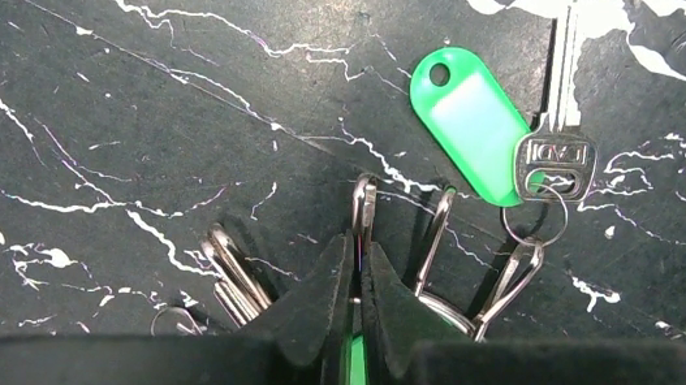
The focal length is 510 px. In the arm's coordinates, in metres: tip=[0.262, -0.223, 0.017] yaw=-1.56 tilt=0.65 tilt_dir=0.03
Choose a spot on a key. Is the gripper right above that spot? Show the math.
Key: pixel (556, 155)
Going straight down, the gripper lands at: (354, 248)
Gap right in the image ≈ 0.056 m
Gap up in the image ≈ 0.028 m
Image right, in the arm's axes = (cos(yaw), sin(yaw)) = (cos(-1.56), sin(-1.56)) = (0.011, -1.000)
Image up, in the arm's axes = (-sin(yaw), cos(yaw)) = (1.000, 0.011)
Move = gap right × image right + gap up × image up = 0.056 × (0.011, -1.000) + 0.028 × (1.000, 0.011) = (0.029, -0.056) m
Target = tip + move = (0.262, -0.223) + (0.029, -0.056) = (0.291, -0.279) m
Length of the move = √(0.029² + (-0.056)²) = 0.063 m
Lined up (within 0.02 m)? 0.063 ≥ 0.02, so no
